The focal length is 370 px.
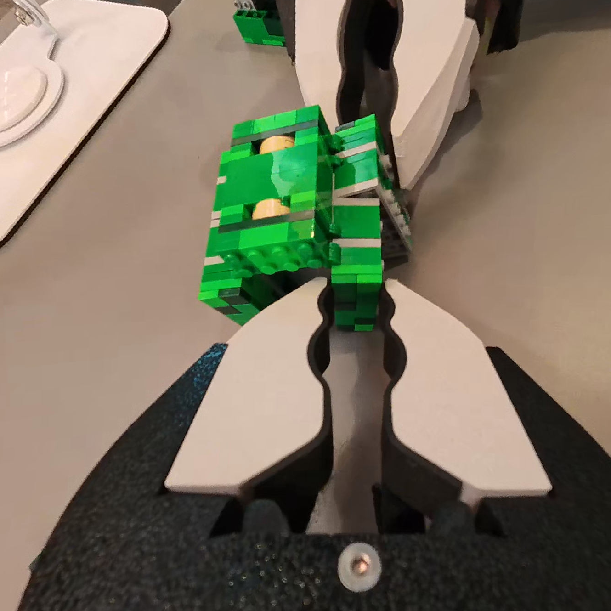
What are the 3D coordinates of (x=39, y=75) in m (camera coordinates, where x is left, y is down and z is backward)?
(0.187, -0.167, -0.302)

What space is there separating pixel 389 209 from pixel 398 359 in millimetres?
64

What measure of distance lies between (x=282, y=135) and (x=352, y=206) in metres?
0.033

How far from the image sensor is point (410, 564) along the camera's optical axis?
48 mm

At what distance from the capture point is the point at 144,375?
192mm

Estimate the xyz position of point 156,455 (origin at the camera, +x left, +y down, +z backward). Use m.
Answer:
(0.026, 0.027, -0.072)

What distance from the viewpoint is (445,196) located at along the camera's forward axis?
169 mm

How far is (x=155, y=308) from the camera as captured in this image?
0.205 m

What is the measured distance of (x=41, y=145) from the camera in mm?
284

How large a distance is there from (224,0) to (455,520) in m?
0.357

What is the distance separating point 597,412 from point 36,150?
0.358 meters

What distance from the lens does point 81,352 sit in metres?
0.211

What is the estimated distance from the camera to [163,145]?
0.819 ft

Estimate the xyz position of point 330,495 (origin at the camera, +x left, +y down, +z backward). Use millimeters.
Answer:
(-12, 73, -142)

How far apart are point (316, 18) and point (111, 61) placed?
0.716ft

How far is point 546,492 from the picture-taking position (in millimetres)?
57

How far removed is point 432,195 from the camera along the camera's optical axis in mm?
172
